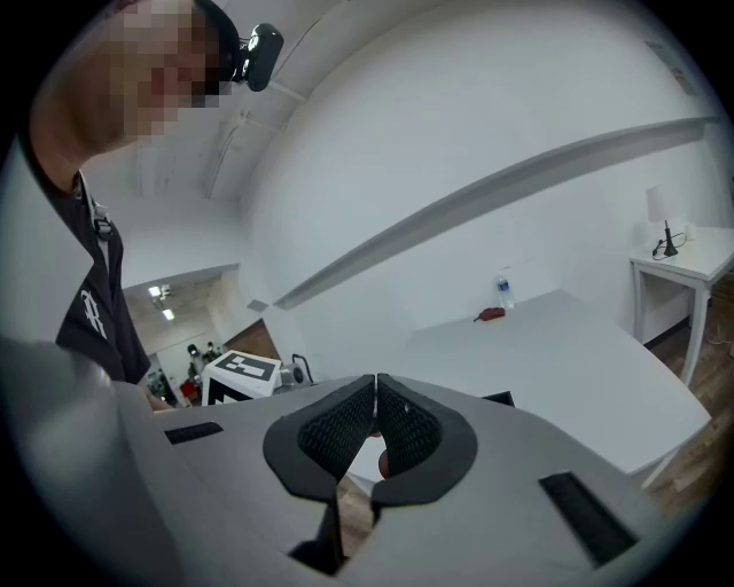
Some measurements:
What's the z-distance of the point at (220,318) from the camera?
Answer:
367.7 centimeters
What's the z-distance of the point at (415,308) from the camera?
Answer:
112.9 centimeters
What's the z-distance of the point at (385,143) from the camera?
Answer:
80.2 centimeters
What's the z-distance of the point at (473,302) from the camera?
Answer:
93.4 centimeters
